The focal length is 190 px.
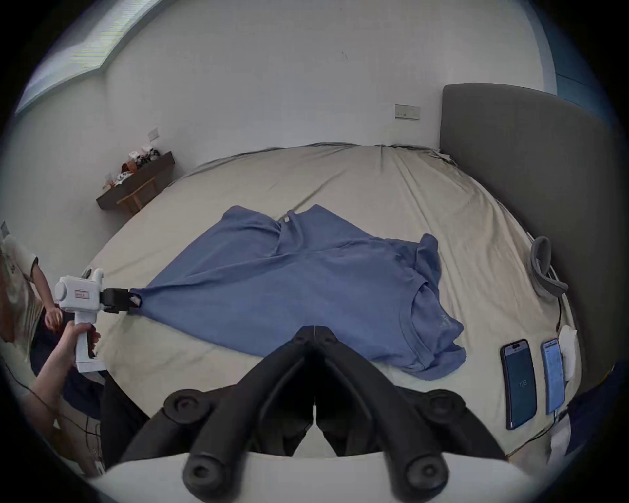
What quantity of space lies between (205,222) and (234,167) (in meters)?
0.652

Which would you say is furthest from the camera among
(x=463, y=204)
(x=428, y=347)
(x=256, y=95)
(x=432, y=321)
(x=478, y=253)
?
(x=256, y=95)

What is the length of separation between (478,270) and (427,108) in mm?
1200

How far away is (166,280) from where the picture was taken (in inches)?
14.80

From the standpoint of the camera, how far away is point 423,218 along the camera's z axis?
1.481ft

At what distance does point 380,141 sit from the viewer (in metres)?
1.094

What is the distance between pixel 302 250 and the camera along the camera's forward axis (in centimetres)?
40.8

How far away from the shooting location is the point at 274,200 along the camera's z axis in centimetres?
59.9

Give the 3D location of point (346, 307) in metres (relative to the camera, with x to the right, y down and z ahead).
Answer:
(0.053, 0.092, 0.295)

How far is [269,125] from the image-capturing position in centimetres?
111.2

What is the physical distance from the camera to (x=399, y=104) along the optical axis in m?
0.884

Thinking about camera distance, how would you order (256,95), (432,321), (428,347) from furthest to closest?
(256,95), (432,321), (428,347)

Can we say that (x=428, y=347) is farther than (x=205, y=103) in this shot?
No

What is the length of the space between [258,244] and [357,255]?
0.235 meters

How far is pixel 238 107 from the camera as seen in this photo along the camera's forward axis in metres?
1.014

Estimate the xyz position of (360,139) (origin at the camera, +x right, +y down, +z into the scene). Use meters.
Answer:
(0.320, -0.774, 1.113)

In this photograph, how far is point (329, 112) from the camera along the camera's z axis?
1009 mm

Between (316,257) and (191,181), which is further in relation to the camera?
(191,181)

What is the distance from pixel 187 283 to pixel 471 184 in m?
1.090

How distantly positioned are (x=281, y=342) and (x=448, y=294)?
11.99 inches

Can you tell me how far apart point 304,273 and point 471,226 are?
487 millimetres

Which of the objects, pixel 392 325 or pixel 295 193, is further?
pixel 295 193

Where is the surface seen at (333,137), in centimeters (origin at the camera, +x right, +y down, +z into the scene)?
(13.6, -79.1, 113.5)
